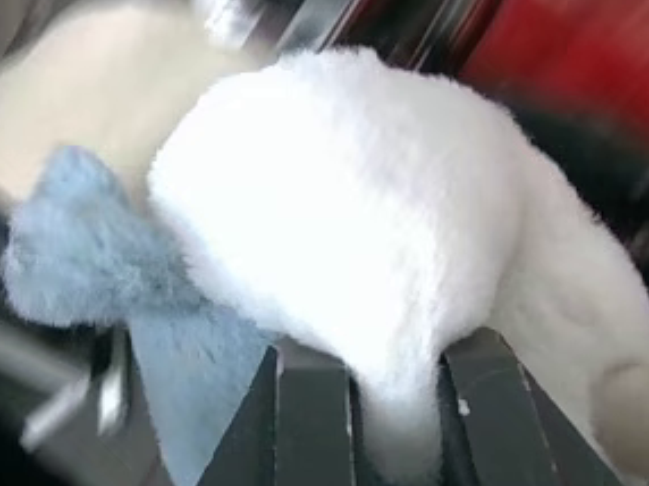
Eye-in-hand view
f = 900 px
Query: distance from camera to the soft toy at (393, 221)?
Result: ~8.8 centimetres.
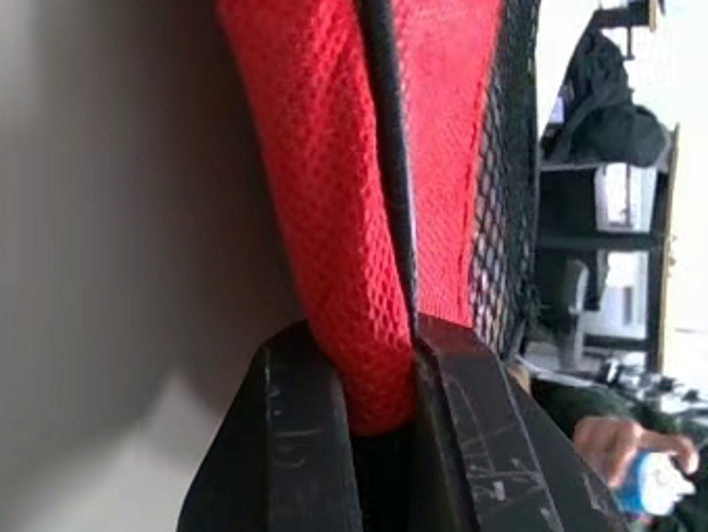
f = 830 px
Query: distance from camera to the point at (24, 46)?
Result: ~8.7 centimetres.
